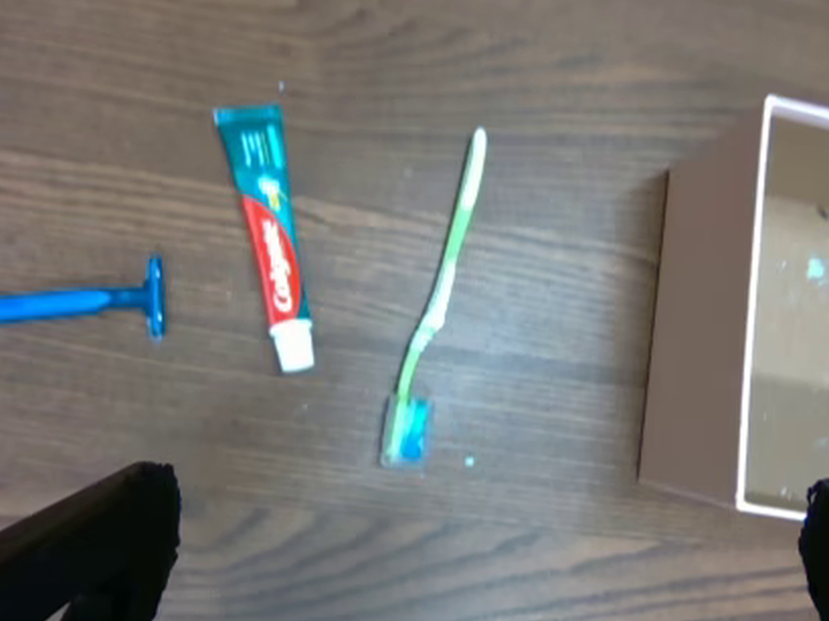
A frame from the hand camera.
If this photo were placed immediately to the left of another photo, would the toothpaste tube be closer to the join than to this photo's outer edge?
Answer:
No
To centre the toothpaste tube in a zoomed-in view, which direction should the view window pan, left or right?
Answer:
Left
